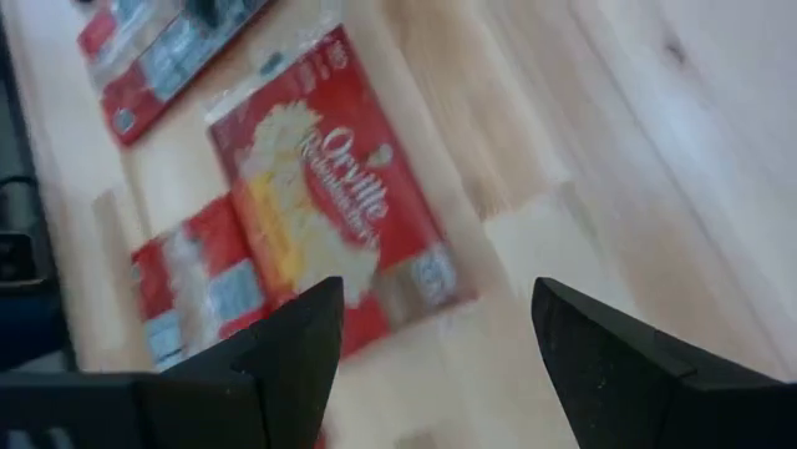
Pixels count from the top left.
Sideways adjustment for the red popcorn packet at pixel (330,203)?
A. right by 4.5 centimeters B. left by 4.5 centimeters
B. left by 4.5 centimeters
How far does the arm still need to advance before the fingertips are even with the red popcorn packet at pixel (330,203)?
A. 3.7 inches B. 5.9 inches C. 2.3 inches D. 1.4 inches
A. 3.7 inches
